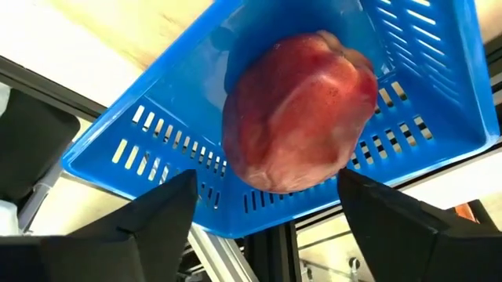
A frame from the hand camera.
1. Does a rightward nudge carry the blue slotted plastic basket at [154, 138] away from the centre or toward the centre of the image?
Toward the centre
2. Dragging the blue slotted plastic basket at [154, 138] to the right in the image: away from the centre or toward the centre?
Toward the centre
